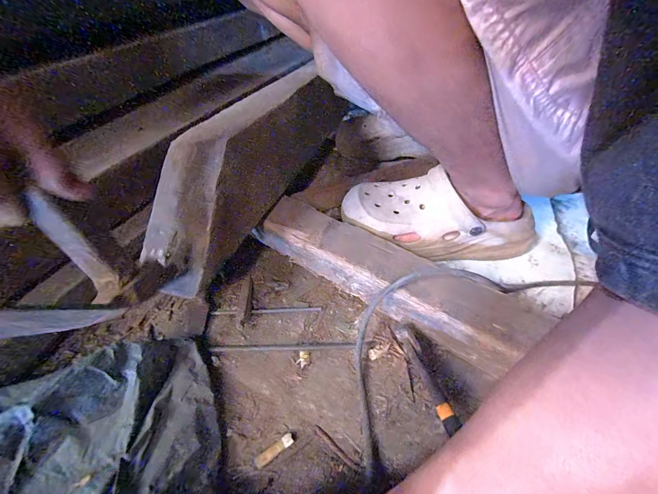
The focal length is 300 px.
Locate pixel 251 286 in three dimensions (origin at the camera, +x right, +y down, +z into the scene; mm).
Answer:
(-106, 55, 415)

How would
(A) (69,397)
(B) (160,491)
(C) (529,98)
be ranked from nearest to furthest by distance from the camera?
(C) (529,98)
(B) (160,491)
(A) (69,397)

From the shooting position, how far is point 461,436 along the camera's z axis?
0.174 metres

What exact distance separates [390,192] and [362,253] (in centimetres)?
11.5

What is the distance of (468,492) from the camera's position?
0.155m

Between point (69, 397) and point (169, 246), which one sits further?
point (169, 246)

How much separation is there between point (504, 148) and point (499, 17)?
0.130 metres

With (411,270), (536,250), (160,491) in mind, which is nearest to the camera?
(160,491)

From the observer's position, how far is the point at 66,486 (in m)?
0.248

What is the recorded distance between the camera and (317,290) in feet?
1.358

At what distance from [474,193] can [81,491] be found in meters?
0.477

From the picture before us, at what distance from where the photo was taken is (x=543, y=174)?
308 mm

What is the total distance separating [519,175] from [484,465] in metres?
0.286

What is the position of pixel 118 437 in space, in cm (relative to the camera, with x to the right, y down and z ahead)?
(-18.7, 16.9, 26.8)

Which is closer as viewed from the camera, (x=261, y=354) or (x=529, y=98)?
(x=529, y=98)

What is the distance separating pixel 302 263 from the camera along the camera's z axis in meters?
0.432

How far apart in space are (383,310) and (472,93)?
24.8 cm

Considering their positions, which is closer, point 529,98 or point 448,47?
point 448,47

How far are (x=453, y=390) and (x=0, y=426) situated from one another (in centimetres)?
40.2

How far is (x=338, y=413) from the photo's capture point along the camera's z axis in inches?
11.84

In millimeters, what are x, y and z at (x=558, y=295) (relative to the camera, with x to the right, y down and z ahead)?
(301, 64, 395)

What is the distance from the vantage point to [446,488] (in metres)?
0.165

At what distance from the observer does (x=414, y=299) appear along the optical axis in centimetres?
33.2
